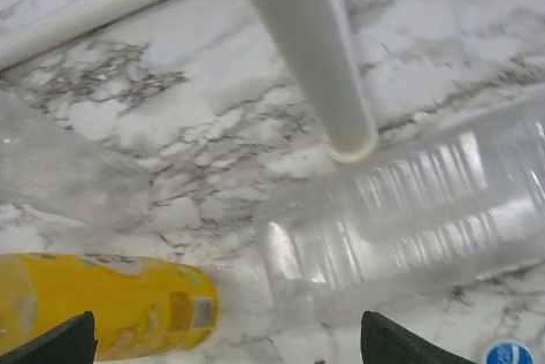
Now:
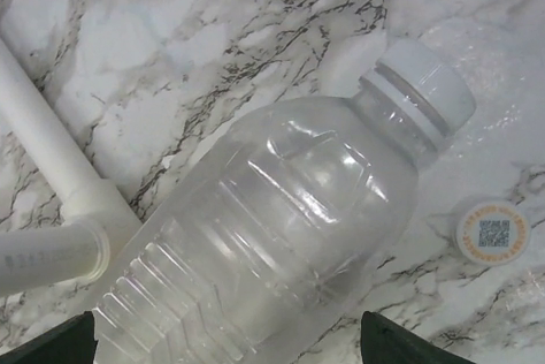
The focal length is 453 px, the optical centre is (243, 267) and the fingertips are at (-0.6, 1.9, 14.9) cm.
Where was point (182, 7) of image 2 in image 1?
[491, 15]
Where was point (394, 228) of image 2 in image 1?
out of view
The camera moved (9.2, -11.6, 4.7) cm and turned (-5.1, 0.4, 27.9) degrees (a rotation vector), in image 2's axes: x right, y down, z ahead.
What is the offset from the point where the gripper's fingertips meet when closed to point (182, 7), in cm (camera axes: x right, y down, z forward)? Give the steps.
Match in image 1: (491, 15)
Lens distortion: small
Corrected for the turn = (491, 15) rotated by (5.1, -0.4, -27.9) degrees = (338, -133)
Disparity in x = 338 - 182 = 156 px
Pixels from centre = 338 - 243 = 95 px
Depth = (focal length * move right - pixels from centre * move ahead) / disparity = (453 * 9.2 - 95 * 4.7) / 156 = (4167.6 - 446.5) / 156 = 3721.1 / 156 = 23.9 cm
Right of the camera: about -3.3 cm
Down from the camera: about -13.9 cm
Offset = (right, down, depth) - fingertips = (-3.3, -13.9, 23.9) - (-0.6, 1.9, 14.9) = (-2.7, -15.8, 9.0) cm
Between the fingers? no
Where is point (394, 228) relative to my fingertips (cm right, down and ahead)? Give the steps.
Match in image 1: out of view, so can't triangulate
Estimated depth: about 16.1 cm
Right of the camera = (x - centre x) * depth / focal length = (394 - 243) * 16.1 / 453 = 5.4 cm
Down from the camera = (y - centre y) * depth / focal length = (228 - 267) * 16.1 / 453 = -1.4 cm
Offset = (right, down, depth) - fingertips = (5.4, -1.4, 16.1) - (-0.6, 1.9, 14.9) = (6.0, -3.3, 1.2) cm
Between the fingers? no
